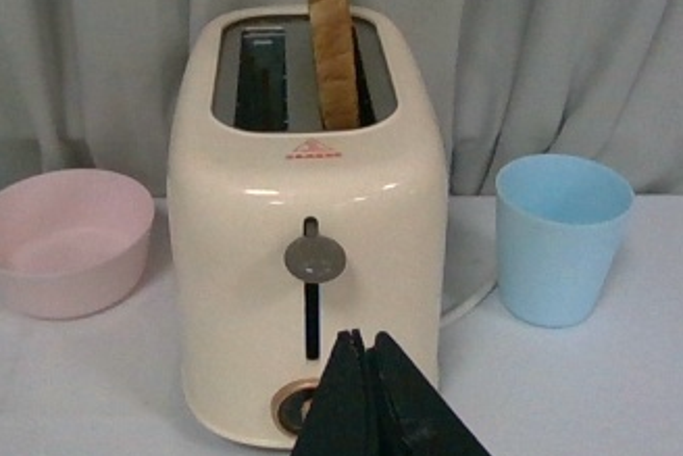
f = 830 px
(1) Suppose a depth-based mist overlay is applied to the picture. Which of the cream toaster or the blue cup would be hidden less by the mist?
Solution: the cream toaster
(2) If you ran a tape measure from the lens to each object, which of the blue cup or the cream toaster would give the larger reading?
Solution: the blue cup
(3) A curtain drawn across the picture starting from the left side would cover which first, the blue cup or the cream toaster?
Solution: the cream toaster
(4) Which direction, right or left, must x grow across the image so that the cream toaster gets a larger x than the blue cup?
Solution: left
